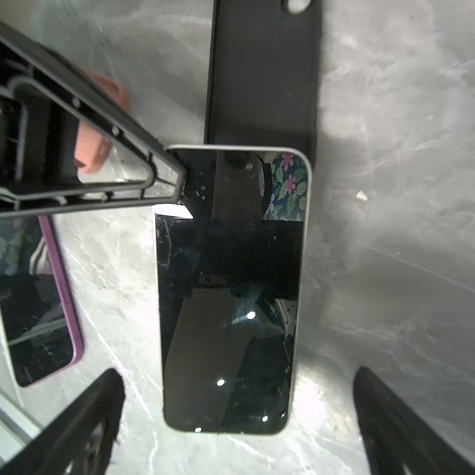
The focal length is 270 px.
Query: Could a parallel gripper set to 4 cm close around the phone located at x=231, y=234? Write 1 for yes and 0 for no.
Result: 0
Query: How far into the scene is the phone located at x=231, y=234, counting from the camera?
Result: About 12 cm
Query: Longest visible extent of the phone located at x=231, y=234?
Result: About 13 cm
